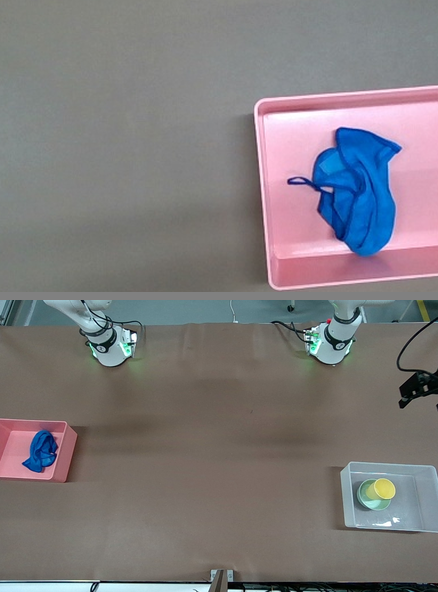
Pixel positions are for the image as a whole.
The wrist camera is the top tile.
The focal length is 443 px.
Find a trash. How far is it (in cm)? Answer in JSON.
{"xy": [358, 191], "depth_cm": 61.2}
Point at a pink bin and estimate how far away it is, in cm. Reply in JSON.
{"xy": [276, 191], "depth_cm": 64.6}
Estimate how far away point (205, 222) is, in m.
0.651
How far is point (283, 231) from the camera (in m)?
0.652
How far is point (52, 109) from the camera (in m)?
0.629
